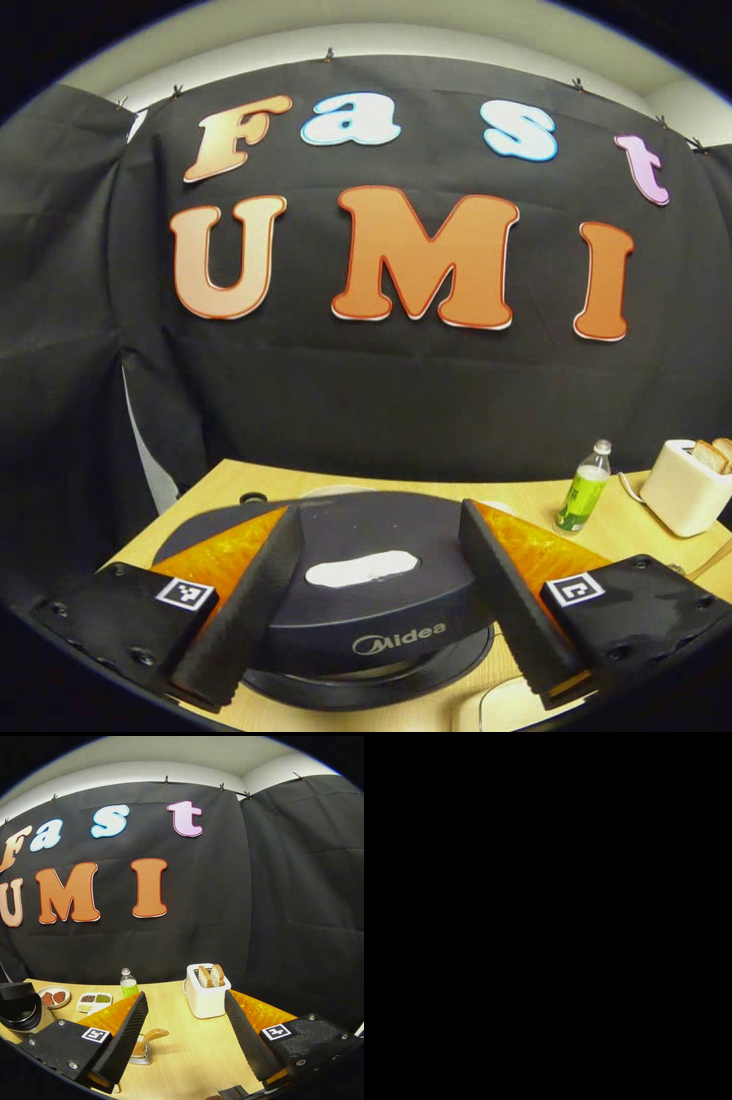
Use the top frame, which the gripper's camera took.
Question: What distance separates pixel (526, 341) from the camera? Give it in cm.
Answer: The depth is 60.4 cm.

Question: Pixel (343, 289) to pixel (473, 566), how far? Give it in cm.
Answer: ~59.4 cm

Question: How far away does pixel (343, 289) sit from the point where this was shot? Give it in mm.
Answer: That's 630 mm.

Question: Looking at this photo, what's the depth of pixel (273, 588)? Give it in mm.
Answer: Its depth is about 88 mm.

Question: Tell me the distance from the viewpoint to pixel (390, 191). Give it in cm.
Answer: Approximately 57.6 cm.

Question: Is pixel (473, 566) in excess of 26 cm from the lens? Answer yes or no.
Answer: No

